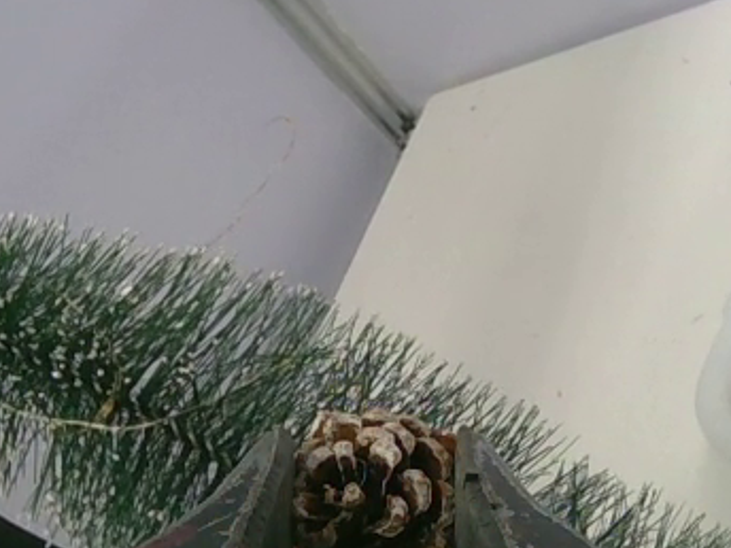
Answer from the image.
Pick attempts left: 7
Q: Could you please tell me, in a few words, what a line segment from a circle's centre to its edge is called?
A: A radius
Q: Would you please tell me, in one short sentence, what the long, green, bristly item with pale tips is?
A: It is an artificial tinsel-style garland.
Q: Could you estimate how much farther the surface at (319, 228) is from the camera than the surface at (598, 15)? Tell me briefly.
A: I'd say 13.0cm.
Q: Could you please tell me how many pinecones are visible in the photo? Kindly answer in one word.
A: One
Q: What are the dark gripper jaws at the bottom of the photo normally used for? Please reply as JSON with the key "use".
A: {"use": "grasping and holding objects"}
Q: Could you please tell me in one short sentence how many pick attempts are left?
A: There are 7 pick attempts left.
